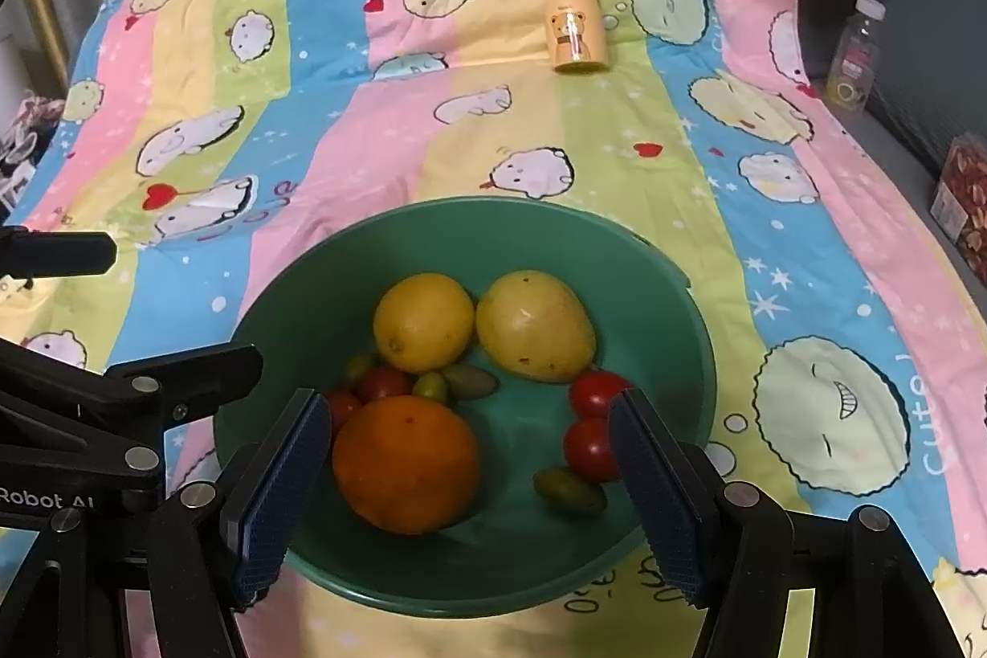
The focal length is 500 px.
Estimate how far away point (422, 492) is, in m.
0.18
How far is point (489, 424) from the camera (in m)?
0.25
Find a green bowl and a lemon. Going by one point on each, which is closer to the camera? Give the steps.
Green bowl: pixel (513, 555), depth: about 19.7 cm
Lemon: pixel (424, 320), depth: about 25.3 cm
Compare the depths: 19.7 < 25.3
Closer: green bowl
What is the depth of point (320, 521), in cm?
19.6
